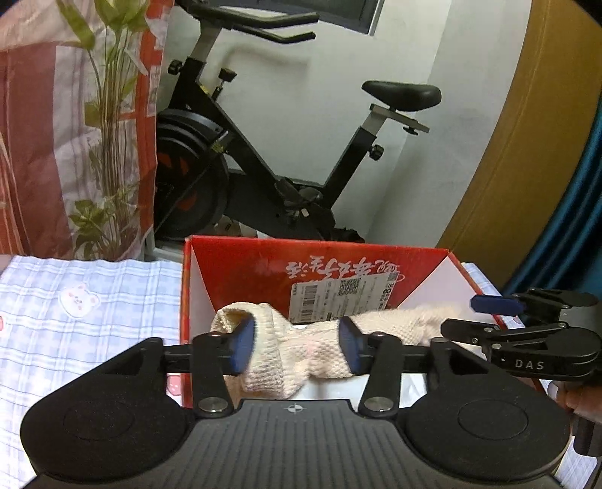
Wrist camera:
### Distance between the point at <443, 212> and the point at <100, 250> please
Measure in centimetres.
96

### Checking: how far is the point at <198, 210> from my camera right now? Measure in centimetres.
97

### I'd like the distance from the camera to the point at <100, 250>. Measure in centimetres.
57

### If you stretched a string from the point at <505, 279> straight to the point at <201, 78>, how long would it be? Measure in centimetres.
115

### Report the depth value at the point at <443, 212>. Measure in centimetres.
77

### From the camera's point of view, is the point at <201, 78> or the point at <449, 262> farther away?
point at <201, 78>

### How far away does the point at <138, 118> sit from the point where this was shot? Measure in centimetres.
58

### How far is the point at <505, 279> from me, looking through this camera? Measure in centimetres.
71

